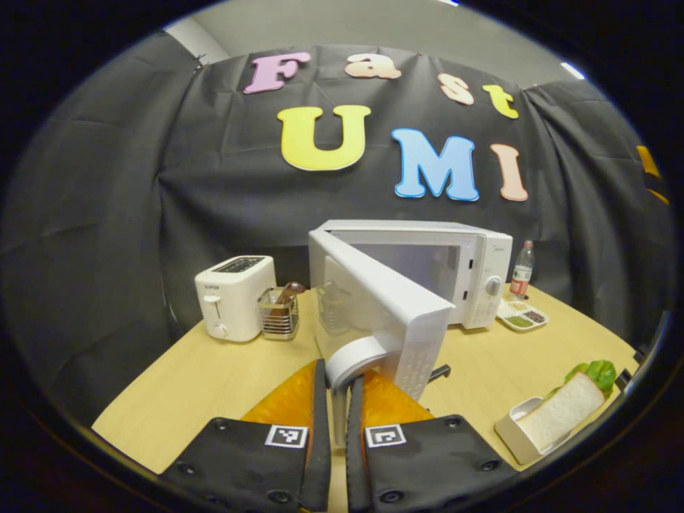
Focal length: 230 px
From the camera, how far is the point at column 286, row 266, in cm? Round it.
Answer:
80 centimeters
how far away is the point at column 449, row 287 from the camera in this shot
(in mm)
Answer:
495 millimeters
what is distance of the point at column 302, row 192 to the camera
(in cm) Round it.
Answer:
75 centimeters
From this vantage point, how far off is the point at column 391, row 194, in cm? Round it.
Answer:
78 centimeters
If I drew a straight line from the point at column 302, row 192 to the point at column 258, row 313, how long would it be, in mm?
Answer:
487 millimeters
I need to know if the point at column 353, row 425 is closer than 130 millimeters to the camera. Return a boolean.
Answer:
true
